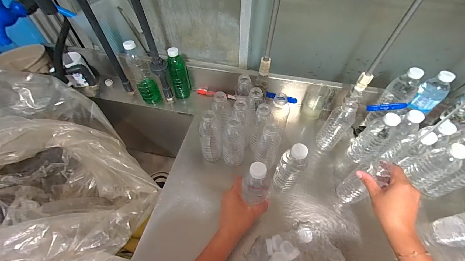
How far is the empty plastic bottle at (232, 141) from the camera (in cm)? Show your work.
Opposite edges: (233, 116), (233, 166)
Actual span: about 12.9 cm
Span in pixels = 166 - 116 = 50 px
Focal length: about 210 px
Depth = focal length * actual span / span in pixels = 210 * 12.9 / 50 = 54.2 cm
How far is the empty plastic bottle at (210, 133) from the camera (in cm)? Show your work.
Opposite edges: (207, 110), (214, 162)
Actual span: about 13.7 cm
Span in pixels = sqrt((214 - 207)^2 + (162 - 110)^2) = 52 px
Depth = focal length * actual span / span in pixels = 210 * 13.7 / 52 = 55.3 cm
